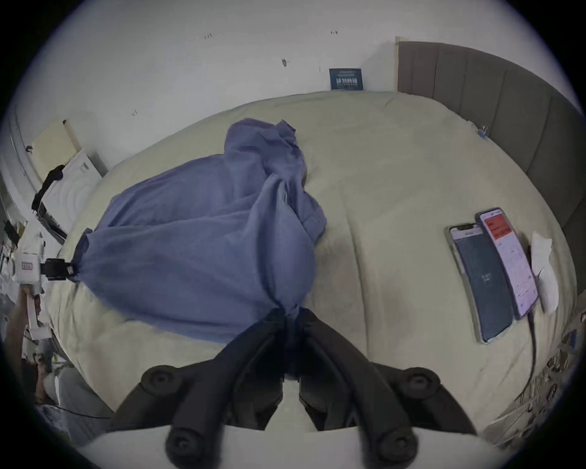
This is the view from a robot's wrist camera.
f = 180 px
I want the depth gap: how far behind the point at (406, 304) is the point at (266, 81)? Roughly is fine. -> 56 cm
In terms of distance to the camera, which is greater: the point at (406, 365) or the point at (307, 84)? -> The point at (307, 84)
How far back from the lens is the point at (428, 340)? Roughly is fine. -> 13 cm
Would you say the point at (342, 190) or the point at (315, 87) is farther from the camera? -> The point at (315, 87)
how far is it the point at (266, 81) to the point at (342, 190)
Roughly is fine. -> 91 cm
